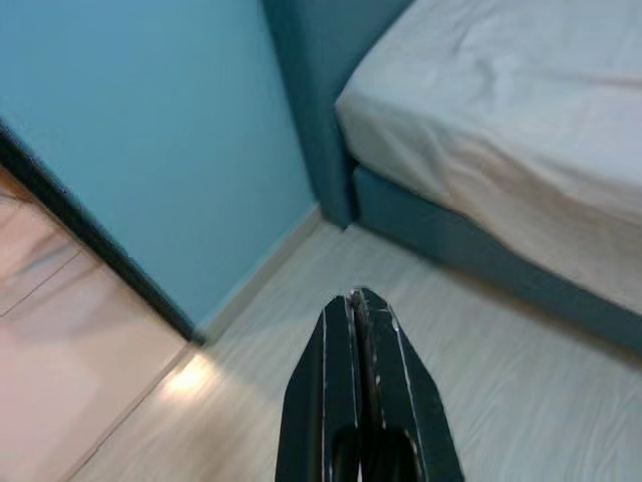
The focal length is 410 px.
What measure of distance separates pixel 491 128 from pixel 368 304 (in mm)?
583

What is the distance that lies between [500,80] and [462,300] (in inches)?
17.71

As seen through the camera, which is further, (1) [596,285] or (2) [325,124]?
(2) [325,124]

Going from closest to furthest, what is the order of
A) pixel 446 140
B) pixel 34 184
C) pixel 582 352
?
pixel 34 184, pixel 446 140, pixel 582 352

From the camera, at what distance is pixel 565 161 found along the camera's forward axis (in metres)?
0.547

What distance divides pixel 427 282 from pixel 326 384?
0.883 meters

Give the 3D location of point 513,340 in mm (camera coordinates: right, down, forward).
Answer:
(382, 206, 827)

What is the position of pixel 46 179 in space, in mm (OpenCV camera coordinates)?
(-360, -77, 535)

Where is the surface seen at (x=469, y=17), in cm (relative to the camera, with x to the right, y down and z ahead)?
(27.4, -41.3, 77.0)

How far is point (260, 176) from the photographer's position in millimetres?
839

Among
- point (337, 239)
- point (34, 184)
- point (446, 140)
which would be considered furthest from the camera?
point (337, 239)

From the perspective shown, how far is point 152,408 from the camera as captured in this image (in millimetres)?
880

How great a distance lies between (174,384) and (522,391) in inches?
28.07

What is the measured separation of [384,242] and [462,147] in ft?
1.358

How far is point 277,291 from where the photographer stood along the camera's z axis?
0.981m

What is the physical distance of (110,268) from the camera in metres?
0.696

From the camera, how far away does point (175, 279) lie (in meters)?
0.783

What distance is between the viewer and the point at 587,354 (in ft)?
2.595

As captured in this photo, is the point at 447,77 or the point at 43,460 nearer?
the point at 447,77

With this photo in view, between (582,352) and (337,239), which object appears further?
(337,239)

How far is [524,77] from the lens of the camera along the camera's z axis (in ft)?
2.113

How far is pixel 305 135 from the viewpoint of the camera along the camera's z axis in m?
0.854

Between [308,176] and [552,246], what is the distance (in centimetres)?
53.4
